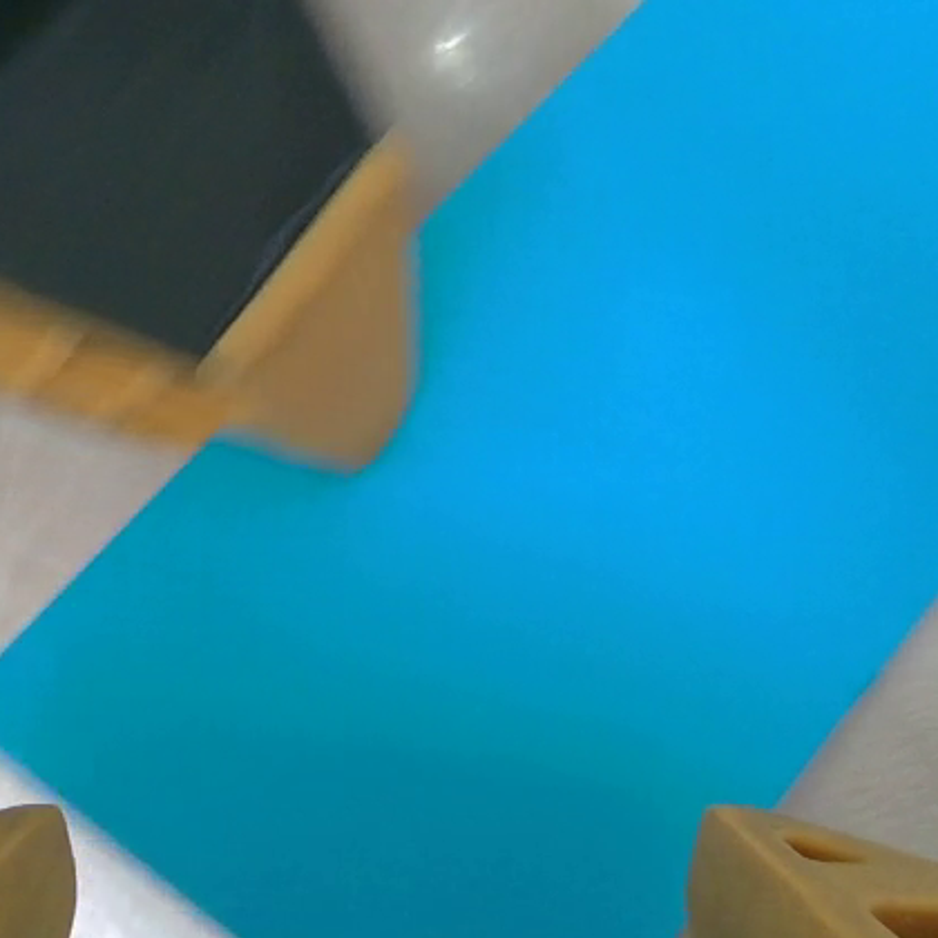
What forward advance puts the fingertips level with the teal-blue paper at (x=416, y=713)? Roughly 3 centimeters
